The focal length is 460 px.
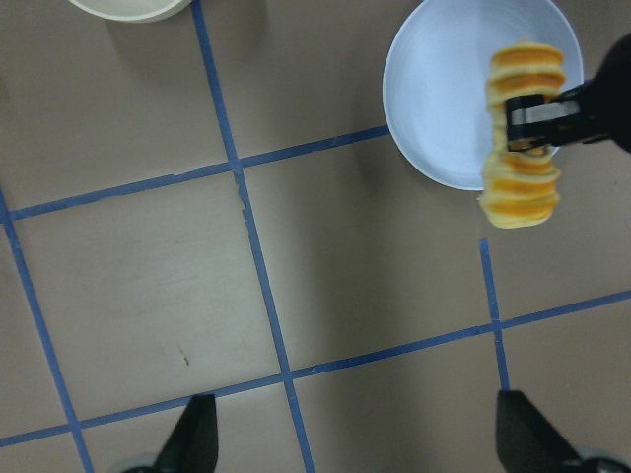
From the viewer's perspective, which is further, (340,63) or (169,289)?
(169,289)

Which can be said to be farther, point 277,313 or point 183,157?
point 277,313

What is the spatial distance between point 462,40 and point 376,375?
367 mm

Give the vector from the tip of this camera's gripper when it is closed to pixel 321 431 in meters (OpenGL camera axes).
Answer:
(-0.008, -0.164, -0.365)

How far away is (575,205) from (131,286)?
19.09 inches

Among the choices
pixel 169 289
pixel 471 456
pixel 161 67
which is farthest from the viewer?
pixel 471 456

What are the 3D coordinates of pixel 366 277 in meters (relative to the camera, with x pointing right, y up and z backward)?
(0.052, -0.043, -0.498)

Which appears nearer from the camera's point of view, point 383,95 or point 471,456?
point 383,95

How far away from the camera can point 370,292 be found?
1.642 feet

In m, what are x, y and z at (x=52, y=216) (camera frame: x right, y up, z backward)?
(-0.272, 0.023, -0.468)

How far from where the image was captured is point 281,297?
1.627ft

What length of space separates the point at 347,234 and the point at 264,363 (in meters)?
0.171

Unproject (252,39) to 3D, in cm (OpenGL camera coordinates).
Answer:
(-6.4, 19.5, -45.0)

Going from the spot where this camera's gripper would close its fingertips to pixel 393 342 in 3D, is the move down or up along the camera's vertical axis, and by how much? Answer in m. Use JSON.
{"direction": "down", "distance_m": 0.059}

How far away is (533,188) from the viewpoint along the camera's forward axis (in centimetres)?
35.0

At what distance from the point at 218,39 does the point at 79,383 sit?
15.50 inches

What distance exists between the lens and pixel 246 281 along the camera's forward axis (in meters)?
0.491

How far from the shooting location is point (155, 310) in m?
0.491

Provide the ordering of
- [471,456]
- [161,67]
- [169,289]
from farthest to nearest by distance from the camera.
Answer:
[471,456], [169,289], [161,67]

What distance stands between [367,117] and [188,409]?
1.270 feet

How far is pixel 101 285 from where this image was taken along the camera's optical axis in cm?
48.3

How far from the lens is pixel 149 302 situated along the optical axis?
489mm

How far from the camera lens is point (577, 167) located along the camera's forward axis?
0.489 meters

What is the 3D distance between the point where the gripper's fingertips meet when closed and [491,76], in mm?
297

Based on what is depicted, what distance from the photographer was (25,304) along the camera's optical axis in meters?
0.482

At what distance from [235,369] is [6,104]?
13.98 inches

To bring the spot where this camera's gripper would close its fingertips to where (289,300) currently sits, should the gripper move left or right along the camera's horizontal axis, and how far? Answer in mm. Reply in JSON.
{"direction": "left", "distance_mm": 44}
